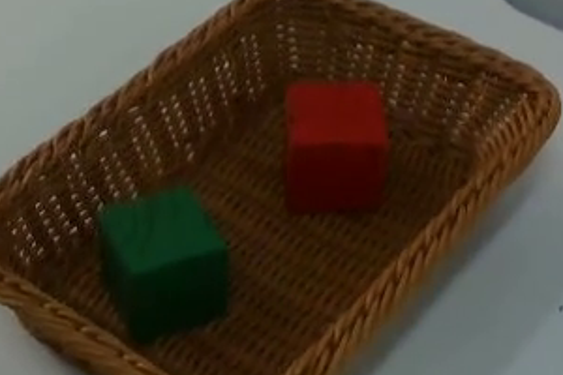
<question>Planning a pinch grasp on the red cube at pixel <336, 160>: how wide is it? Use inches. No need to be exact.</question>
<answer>2 inches</answer>
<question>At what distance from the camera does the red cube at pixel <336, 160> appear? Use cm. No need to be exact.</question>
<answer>59 centimeters</answer>
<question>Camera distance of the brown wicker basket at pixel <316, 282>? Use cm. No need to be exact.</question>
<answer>58 centimeters</answer>
